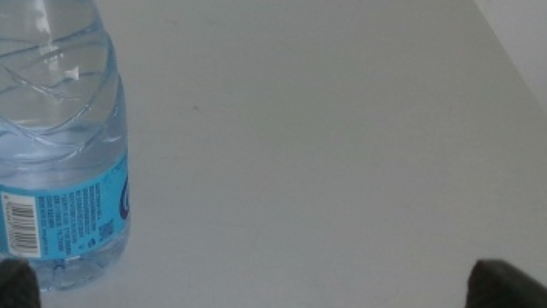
Prompt: which one is more distant point (513, 159) or point (444, 253)
Response: Point (513, 159).

Prompt: Which object has the greater depth, point (385, 99) or point (463, 208)?
Response: Point (385, 99).

Prompt: Distance from camera to point (264, 56): does it exceed 1 meter?
Response: No.

Prompt: please estimate depth for point (110, 224)
(Unit: meters)
Response: Around 0.295 meters.

